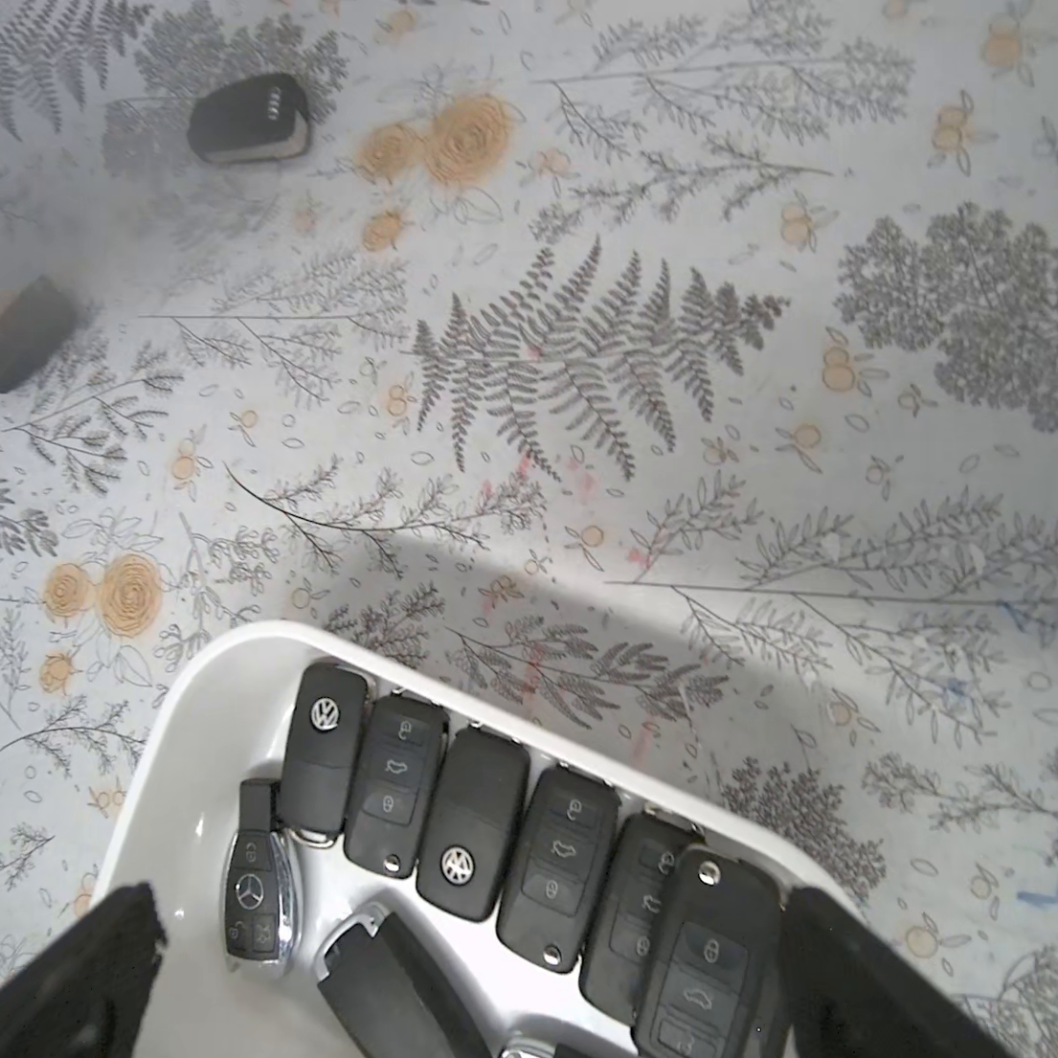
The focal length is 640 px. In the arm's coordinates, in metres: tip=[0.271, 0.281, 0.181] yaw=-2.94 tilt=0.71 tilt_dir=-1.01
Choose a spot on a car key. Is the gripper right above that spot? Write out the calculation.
Car key: pixel (709, 966)
Spot straight below the gripper: (587, 784)
Offset right in the picture ≈ 0.038 m
Offset up in the picture ≈ -0.048 m
Picture right, in the arm's axes = (cos(yaw), sin(yaw)) = (cos(-2.94), sin(-2.94)) = (-0.980, -0.200)
Picture up, in the arm's axes = (-sin(yaw), cos(yaw)) = (0.200, -0.980)
Move = offset right × picture right + offset up × picture up = 0.038 × (-0.980, -0.200) + (-0.048) × (0.200, -0.980) = (-0.047, 0.039) m
Goal = tip + move = (0.271, 0.281) + (-0.047, 0.039) = (0.224, 0.320) m
Distance to move = √((-0.047)² + 0.039²) = 0.061 m
Lined up (within 0.02 m)? 0.061 ≥ 0.02, so no
